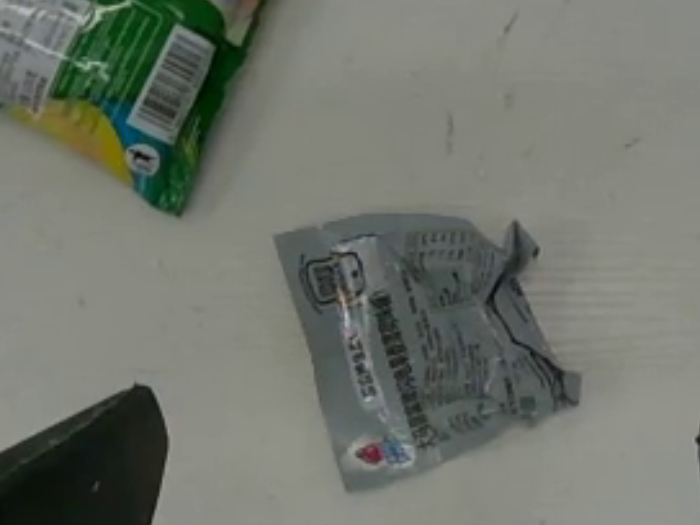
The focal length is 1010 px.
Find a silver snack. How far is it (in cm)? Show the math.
Position in the image: (413, 351)
Endpoints: (393, 215), (467, 448)
Size in pixels = √((467 − 393)² + (448 − 215)²) = 244 px
True size ≈ 8.2 cm
Depth = focal length × true size ÷ size in pixels = 1010 × 8.2 ÷ 244 = 33.9 cm
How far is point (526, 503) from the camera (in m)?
0.342
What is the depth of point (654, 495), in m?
0.341
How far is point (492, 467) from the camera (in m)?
0.343
